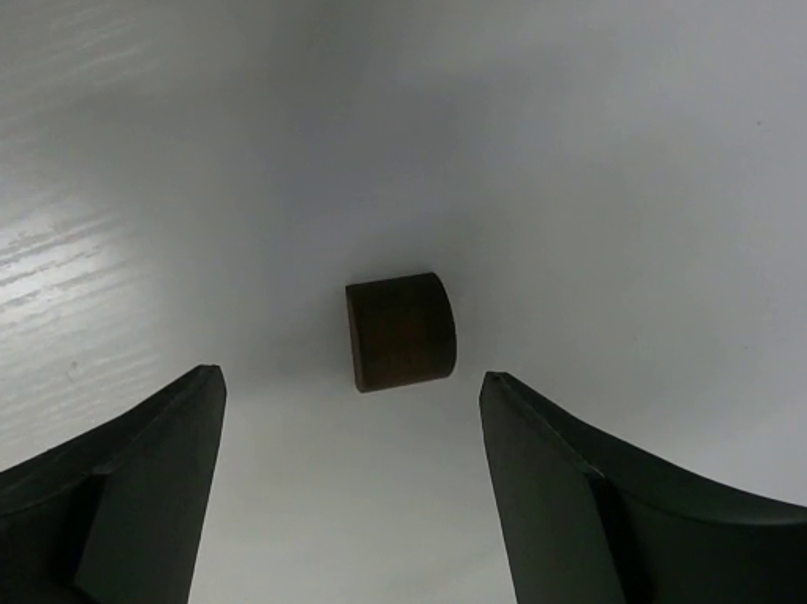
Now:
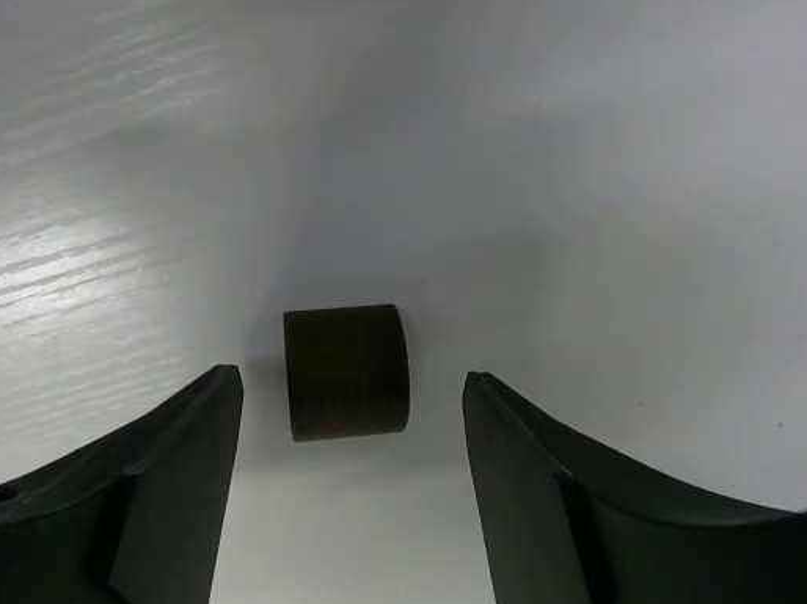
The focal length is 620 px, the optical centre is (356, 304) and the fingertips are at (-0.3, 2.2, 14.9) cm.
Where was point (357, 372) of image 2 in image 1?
[414, 329]
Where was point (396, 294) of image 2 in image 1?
[428, 258]
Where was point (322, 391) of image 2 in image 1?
[387, 347]
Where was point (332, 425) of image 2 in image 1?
[394, 375]
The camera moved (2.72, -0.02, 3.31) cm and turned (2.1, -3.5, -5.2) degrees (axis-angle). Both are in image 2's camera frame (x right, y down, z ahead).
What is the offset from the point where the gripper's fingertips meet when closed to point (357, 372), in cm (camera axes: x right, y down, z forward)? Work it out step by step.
Same point in image 1: (414, 329)
Lens distortion: small
Corrected for the turn = (414, 329) rotated by (-2.1, 3.5, 5.2) degrees = (449, 359)
Shift in x = 449 - 357 = 92 px
Pixels from centre = 449 - 356 = 93 px
Depth = (focal length * move right - pixels from centre * move ahead) / shift = (620 * 2.72 - 93 * 3.31) / 92 = (1686.4 - 307.83) / 92 = 1378.57 / 92 = 15.0 cm
Right of the camera = (x - centre x) * depth / focal length = (357 - 356) * 15.0 / 620 = 0.0 cm
Down from the camera = (y - centre y) * depth / focal length = (372 - 304) * 15.0 / 620 = 1.6 cm
Offset = (right, down, depth) - fingertips = (0.0, 1.6, 15.0) - (-0.3, 2.2, 14.9) = (0.3, -0.6, 0.1) cm
If I closed now, would that point be between the fingertips? yes
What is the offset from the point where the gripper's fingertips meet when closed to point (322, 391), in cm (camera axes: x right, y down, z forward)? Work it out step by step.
Same point in image 1: (387, 347)
Lens distortion: small
Corrected for the turn = (387, 347) rotated by (-2.1, 3.5, 5.2) degrees = (420, 375)
Shift in x = 420 - 322 = 98 px
Pixels from centre = 420 - 356 = 64 px
Depth = (focal length * move right - pixels from centre * move ahead) / shift = (620 * 2.72 - 64 * 3.31) / 98 = (1686.4 - 211.84) / 98 = 1474.56 / 98 = 15.0 cm
Right of the camera = (x - centre x) * depth / focal length = (322 - 356) * 15.0 / 620 = -0.8 cm
Down from the camera = (y - centre y) * depth / focal length = (391 - 304) * 15.0 / 620 = 2.1 cm
Offset = (right, down, depth) - fingertips = (-0.8, 2.1, 15.0) - (-0.3, 2.2, 14.9) = (-0.5, -0.1, 0.1) cm
If I closed now, would that point be between the fingertips? yes
